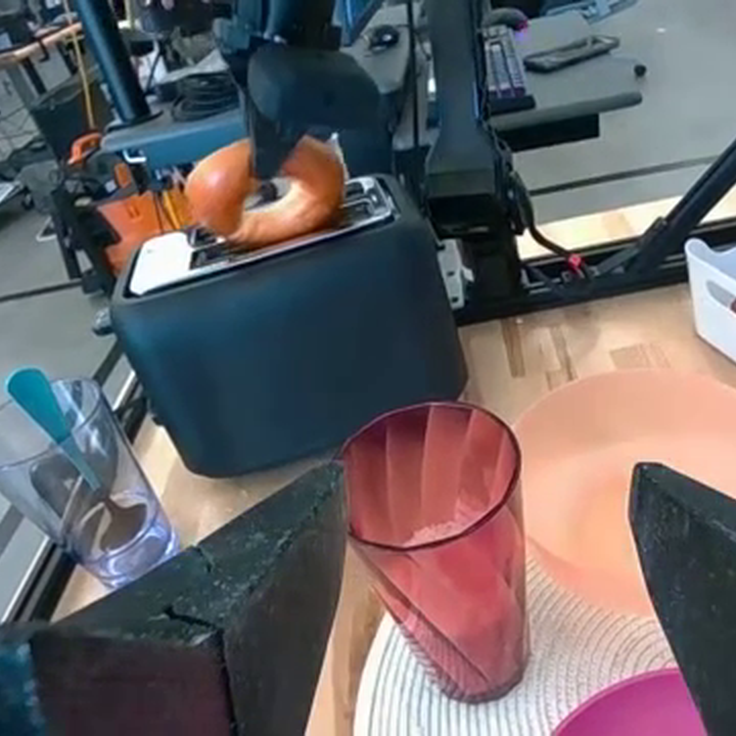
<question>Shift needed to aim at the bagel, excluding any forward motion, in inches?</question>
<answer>left by 4.1 in, up by 0.1 in</answer>
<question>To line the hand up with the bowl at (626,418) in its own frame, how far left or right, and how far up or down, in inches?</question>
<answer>right by 5.0 in, down by 5.2 in</answer>
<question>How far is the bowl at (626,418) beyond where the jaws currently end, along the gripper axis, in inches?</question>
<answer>13.1 in</answer>
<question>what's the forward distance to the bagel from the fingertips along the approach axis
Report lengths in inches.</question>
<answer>15.0 in</answer>
